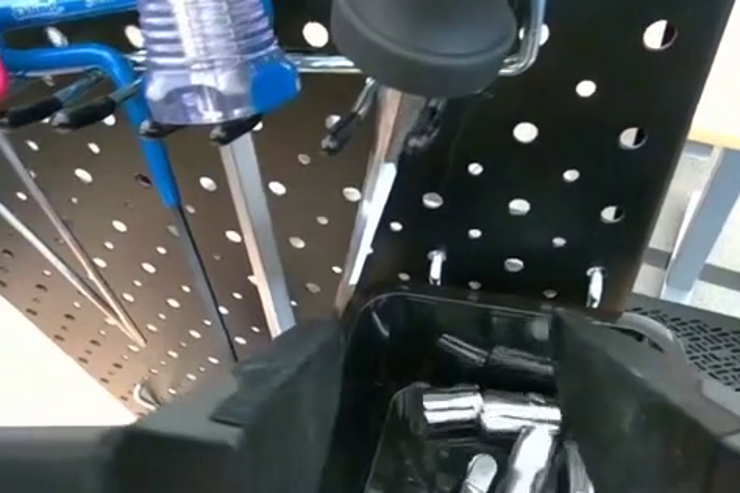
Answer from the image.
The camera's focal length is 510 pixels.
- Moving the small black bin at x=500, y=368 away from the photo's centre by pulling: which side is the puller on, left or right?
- Right.
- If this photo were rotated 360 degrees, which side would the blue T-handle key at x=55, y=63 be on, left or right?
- Left.
